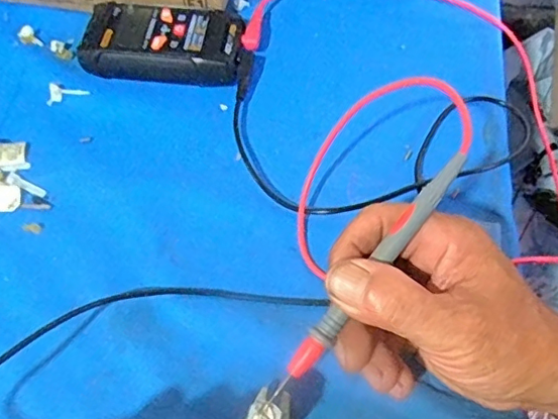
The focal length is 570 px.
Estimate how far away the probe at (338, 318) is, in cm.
26.4
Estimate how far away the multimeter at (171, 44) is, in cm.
41.9
